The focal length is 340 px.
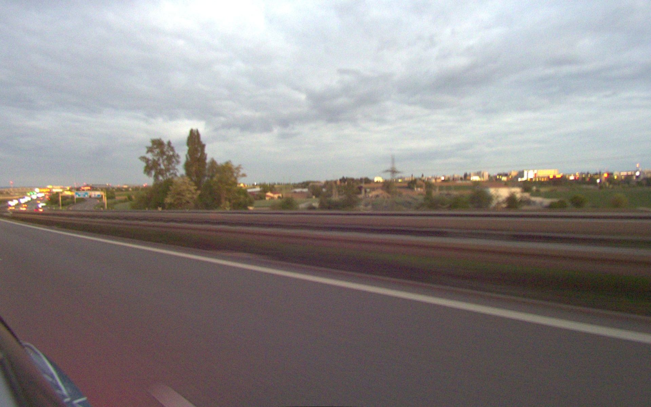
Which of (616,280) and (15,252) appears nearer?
(616,280)

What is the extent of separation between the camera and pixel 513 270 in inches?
256

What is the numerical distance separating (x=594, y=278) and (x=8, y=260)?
1442 centimetres

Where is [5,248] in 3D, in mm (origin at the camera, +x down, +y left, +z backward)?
(1738, 12263, -13189)

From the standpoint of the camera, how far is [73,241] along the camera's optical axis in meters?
15.8

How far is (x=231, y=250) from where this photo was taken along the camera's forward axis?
11.1m

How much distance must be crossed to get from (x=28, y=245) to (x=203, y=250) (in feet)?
29.5

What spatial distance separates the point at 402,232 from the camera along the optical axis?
10.1m

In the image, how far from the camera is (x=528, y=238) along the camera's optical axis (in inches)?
312

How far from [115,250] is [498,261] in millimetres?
12142

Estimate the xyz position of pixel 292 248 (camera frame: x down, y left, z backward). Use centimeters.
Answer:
(132, 82, -991)

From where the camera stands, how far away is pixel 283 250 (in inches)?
398

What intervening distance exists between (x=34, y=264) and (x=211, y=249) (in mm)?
4570

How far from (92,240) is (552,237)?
60.5 ft

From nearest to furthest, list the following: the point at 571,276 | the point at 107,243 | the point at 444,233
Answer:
the point at 571,276 < the point at 444,233 < the point at 107,243

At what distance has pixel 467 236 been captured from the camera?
8.94m

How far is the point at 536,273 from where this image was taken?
5.58 metres

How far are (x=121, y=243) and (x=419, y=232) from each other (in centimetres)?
1259

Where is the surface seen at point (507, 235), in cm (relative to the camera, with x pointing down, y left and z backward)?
(80, -462, -836)

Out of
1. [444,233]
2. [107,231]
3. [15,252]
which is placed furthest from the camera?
[107,231]

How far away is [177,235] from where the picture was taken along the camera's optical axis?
555 inches

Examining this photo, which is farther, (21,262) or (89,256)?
(89,256)

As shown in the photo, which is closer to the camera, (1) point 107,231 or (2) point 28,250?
(2) point 28,250
